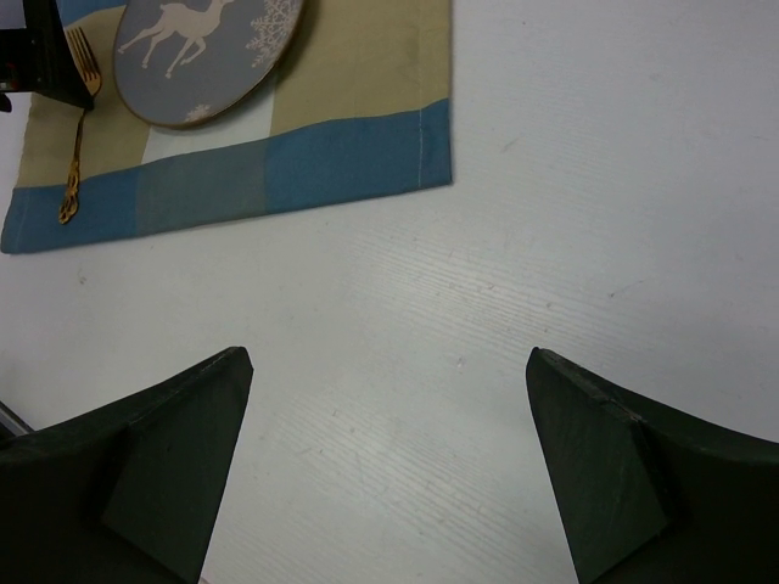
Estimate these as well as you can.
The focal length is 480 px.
Work out how far left or right the placemat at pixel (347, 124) is from the claw. 30 millimetres left
How far forward, along the gripper's axis, is the placemat from the tips of the jaws? 249 millimetres
